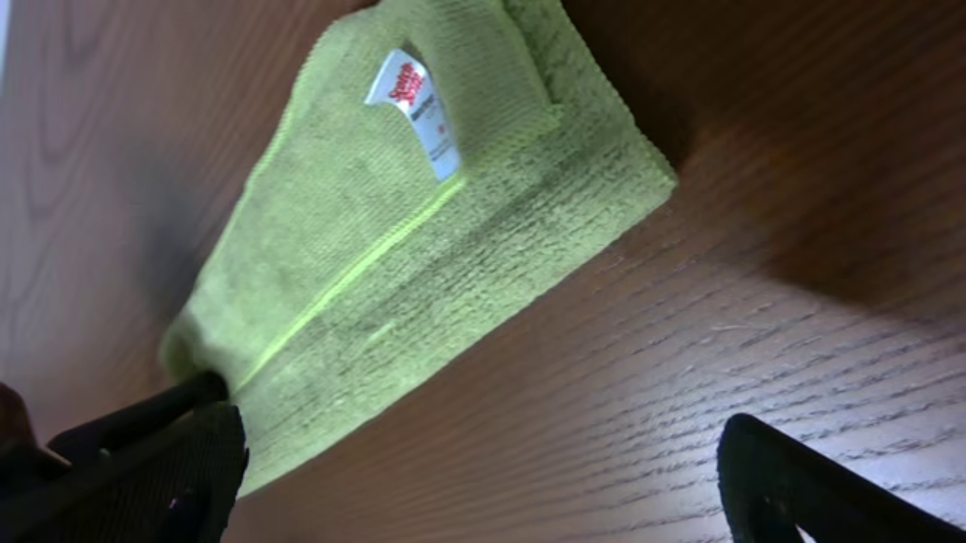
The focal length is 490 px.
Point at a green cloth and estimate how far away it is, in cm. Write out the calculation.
Location: (378, 263)
Edges: (292, 100), (472, 343)
Span in pixels = sqrt((472 - 292)**2 + (343 - 100)**2) = 302 px
True span ~ 11.7 cm
Depth = focal length * true span / span in pixels = 490 * 11.7 / 302 = 19.0 cm
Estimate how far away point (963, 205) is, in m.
0.10
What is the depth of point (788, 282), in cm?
12.3
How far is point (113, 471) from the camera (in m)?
0.07
